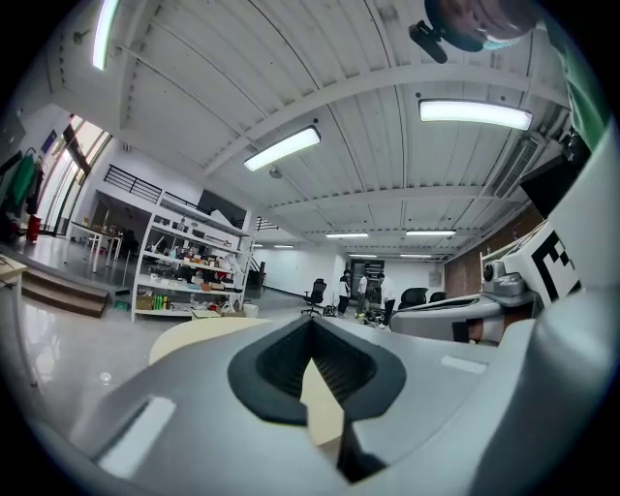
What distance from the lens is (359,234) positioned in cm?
379.6

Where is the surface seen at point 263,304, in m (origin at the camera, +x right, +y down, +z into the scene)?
(-1.367, 1.765, 4.060)

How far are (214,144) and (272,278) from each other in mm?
5463

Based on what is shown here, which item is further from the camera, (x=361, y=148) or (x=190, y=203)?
(x=190, y=203)

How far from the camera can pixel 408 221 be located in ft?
11.153

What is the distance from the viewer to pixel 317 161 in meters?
2.113

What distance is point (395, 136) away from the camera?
1.392 metres

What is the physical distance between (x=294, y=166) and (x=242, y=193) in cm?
171.1

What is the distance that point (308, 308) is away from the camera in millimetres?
5022

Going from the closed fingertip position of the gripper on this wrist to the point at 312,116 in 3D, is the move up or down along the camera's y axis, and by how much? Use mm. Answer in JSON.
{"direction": "up", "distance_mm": 1569}

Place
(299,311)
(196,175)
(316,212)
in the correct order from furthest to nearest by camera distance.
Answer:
(299,311) > (316,212) > (196,175)

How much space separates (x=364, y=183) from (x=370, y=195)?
0.260 metres

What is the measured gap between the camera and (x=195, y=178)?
92.45 inches

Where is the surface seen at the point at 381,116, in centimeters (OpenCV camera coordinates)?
(80.5, -144.0, 120.8)

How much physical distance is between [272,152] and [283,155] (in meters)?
0.136

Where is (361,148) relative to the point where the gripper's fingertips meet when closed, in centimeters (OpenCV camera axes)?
(71.8, -138.7, 161.4)

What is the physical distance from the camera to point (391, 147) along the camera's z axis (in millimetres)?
1572

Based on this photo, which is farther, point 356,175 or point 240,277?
point 240,277

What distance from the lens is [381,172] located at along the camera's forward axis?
207.7cm

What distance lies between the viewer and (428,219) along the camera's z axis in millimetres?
3067

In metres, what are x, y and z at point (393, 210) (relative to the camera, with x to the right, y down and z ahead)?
(1.979, -0.815, 3.075)

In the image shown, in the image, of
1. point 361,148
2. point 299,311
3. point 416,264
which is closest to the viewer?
point 361,148

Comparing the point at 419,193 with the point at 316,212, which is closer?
the point at 419,193

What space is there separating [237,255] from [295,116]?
2.926 metres

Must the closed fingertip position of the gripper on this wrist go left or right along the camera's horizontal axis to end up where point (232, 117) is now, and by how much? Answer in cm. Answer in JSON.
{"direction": "left", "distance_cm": 99.9}

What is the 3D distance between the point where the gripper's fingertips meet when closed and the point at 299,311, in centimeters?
480.9

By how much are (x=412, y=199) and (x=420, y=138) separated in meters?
1.123
